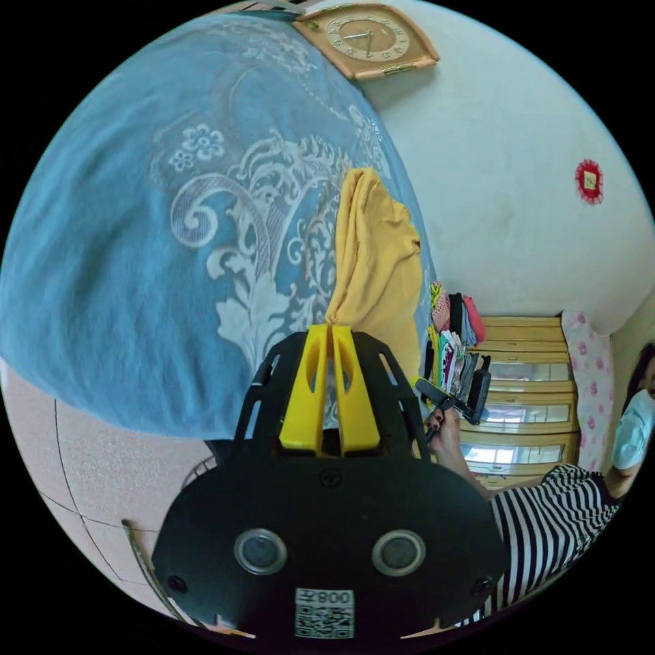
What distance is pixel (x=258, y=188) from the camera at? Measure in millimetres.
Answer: 139
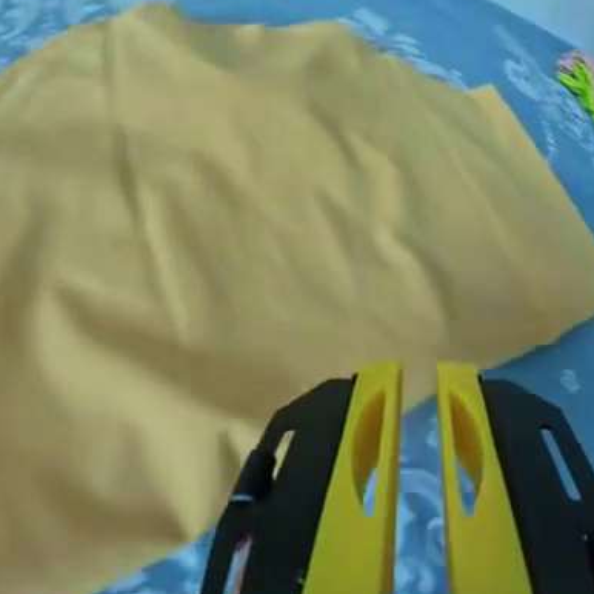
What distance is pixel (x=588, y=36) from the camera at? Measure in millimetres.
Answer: 962
